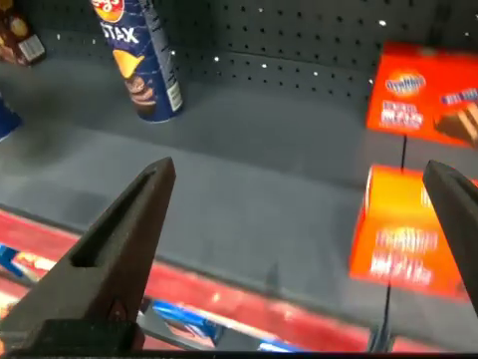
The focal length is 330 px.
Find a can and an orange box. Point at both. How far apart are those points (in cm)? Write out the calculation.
Can: at (130, 23), depth ≈ 36.6 cm
Orange box: at (460, 99), depth ≈ 37.9 cm
Offset in the image plane ≈ 38.6 cm
Depth offset = 37.9 − 36.6 = 1.3 cm
Total distance = √(offset in the image plane² + depth offset²) = √(38.6² + 1.3²) = 38.6 cm
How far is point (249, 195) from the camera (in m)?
0.36
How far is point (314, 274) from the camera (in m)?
0.30
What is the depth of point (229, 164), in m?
0.39
